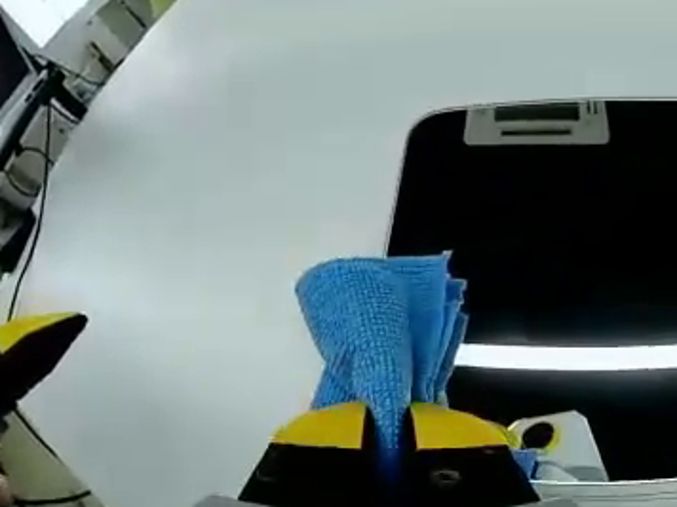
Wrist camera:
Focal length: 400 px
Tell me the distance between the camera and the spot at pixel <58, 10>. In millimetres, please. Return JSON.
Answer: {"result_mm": 3094}
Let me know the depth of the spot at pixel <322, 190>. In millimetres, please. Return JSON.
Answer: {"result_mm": 215}
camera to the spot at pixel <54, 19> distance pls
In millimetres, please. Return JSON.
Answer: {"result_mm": 3117}
